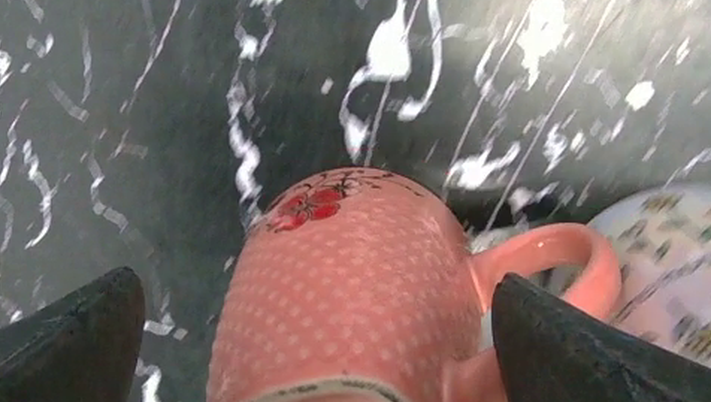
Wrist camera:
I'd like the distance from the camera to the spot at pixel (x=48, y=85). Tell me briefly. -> About 8.6in from the camera.
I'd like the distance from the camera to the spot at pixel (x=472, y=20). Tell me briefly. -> About 8.0in from the camera.
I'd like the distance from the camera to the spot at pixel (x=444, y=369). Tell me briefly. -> About 5.5in from the camera.
